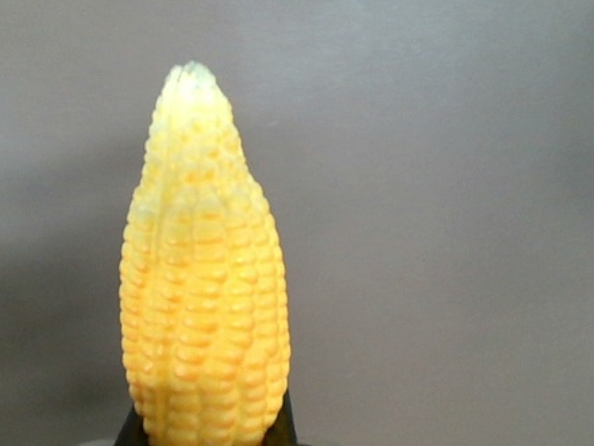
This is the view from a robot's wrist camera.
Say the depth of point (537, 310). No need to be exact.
0.43 meters
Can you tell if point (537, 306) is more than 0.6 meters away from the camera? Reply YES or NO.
NO
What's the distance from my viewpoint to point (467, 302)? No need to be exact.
0.43 meters
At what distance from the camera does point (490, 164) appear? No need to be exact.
0.40 meters
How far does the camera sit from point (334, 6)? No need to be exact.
0.36 meters
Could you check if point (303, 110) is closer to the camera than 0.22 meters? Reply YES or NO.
NO
